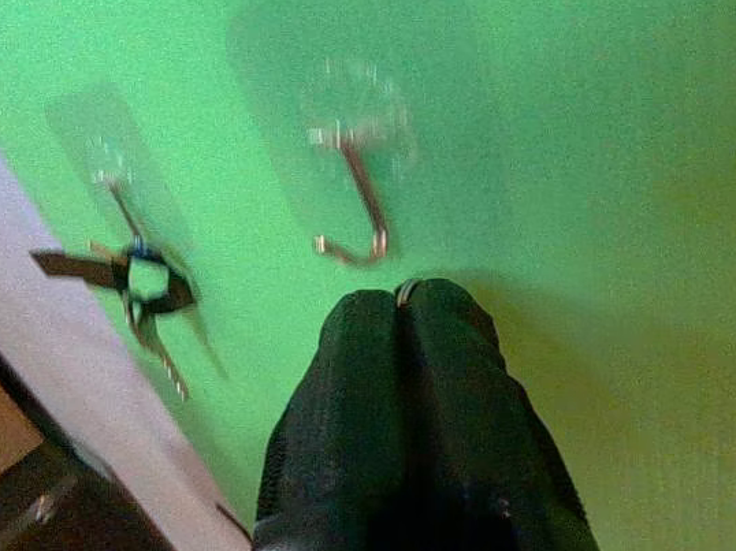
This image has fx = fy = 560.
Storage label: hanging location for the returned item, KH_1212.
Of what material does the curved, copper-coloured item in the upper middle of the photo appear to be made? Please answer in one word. Metal
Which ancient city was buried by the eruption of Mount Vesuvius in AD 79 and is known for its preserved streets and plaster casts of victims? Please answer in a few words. The Roman city of Pompeii
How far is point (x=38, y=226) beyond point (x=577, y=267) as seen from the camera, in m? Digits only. 0.155
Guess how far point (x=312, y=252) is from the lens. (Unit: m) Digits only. 0.122
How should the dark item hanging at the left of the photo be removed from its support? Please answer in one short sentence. It should be grasped gently and lifted clear of the support before being drawn away, so that the mounting is not pulled loose.
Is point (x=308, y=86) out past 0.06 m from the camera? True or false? True.
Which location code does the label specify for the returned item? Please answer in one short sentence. The label specifies the location code KH_1212.
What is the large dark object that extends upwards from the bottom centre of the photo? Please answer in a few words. A gripper with two fingers
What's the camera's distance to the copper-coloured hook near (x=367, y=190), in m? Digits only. 0.101
